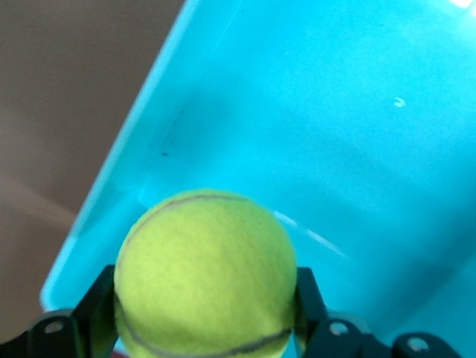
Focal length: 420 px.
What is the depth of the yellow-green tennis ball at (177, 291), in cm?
13.7
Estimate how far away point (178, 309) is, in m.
0.12
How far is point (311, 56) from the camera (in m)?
0.21
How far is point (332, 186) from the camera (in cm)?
23.2
